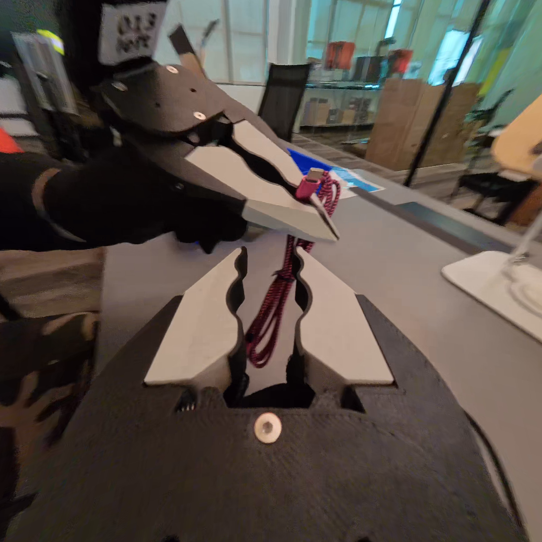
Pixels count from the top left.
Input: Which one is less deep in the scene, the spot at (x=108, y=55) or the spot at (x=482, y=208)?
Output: The spot at (x=108, y=55).
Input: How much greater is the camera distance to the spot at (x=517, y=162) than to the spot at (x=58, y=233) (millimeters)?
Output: 87 mm.
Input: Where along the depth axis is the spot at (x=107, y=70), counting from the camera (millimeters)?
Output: 125 mm.
